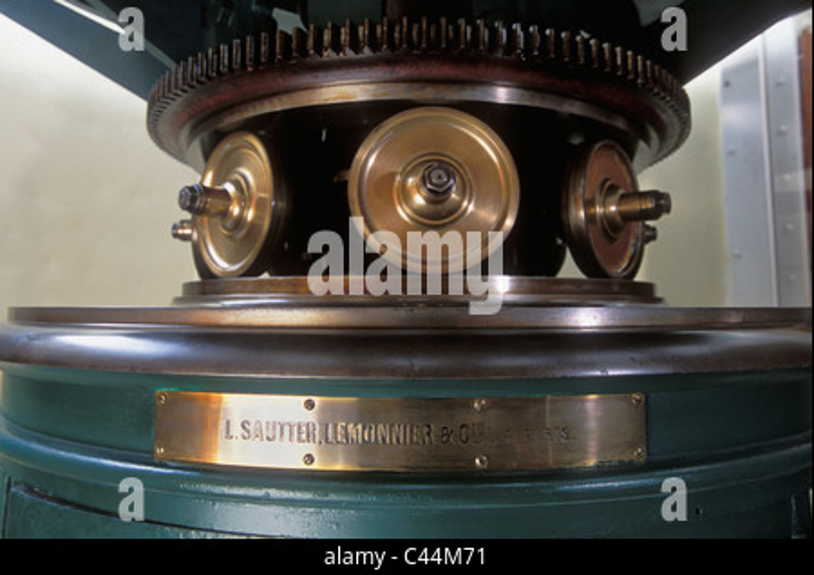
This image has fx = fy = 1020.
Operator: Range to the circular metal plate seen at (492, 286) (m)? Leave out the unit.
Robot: 1.28
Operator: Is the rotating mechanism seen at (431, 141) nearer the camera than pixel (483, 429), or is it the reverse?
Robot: pixel (483, 429)
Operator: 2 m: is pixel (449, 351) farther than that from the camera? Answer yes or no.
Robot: no
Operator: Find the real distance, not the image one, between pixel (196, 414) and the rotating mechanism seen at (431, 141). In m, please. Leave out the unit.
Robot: 0.45
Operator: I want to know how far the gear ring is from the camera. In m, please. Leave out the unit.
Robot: 1.32
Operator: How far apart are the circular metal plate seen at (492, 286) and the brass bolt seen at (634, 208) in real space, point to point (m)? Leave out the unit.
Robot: 0.26
